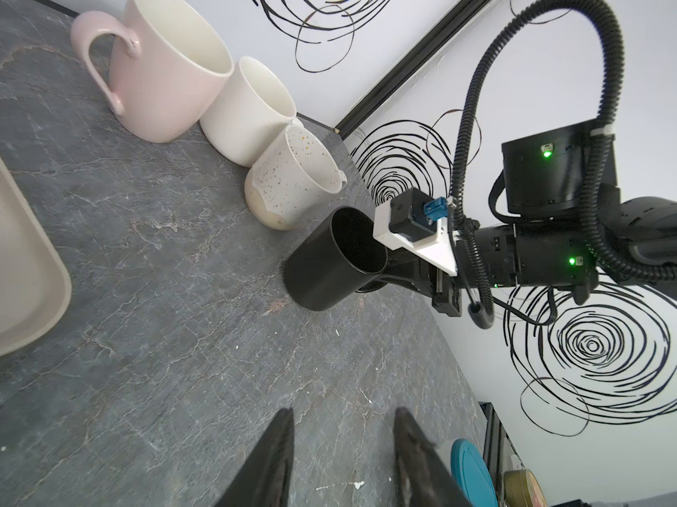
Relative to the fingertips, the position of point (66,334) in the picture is higher.
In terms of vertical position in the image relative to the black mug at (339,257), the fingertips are further down.
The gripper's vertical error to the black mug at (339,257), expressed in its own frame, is 4 centimeters down.
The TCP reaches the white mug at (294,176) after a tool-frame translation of 5 centimeters to the left, 2 centimeters up and 24 centimeters forward.
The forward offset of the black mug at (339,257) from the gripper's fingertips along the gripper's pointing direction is 19 centimeters.
